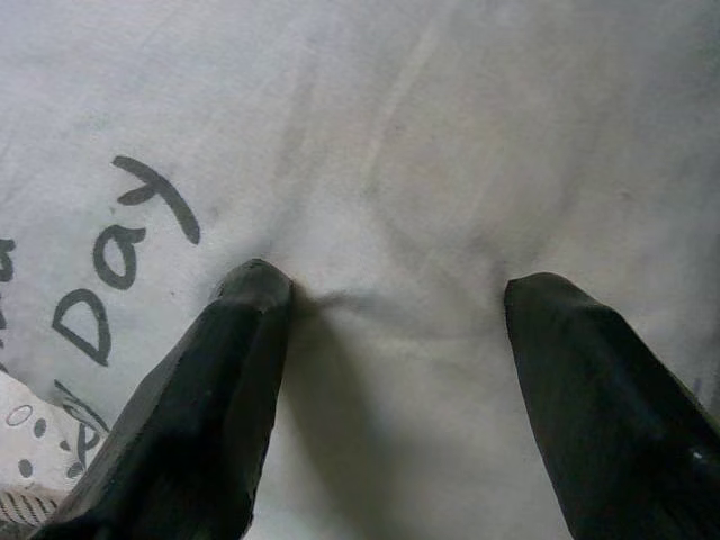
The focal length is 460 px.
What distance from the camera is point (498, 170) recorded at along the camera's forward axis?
98mm

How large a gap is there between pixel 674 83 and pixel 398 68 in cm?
6.6

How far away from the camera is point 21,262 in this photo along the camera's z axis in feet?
0.381

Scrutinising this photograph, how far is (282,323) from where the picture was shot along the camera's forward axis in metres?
0.096

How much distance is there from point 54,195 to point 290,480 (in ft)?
0.293

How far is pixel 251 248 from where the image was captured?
0.100m

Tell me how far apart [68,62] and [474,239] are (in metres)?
0.106

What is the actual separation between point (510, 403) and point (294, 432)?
2.00 inches

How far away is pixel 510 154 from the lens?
99 mm

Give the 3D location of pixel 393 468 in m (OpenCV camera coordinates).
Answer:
(0.007, 0.048, 0.108)

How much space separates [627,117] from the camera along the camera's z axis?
4.09 inches

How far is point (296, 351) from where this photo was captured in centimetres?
10.8

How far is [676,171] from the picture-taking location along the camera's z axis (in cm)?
10.5

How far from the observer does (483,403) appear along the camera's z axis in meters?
0.106

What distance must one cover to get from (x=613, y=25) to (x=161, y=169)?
0.364 ft

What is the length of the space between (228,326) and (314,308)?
3.4cm

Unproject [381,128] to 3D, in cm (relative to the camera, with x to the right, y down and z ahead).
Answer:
(0.4, -2.9, 10.0)

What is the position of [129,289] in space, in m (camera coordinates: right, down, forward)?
(-0.054, 0.006, 0.106)
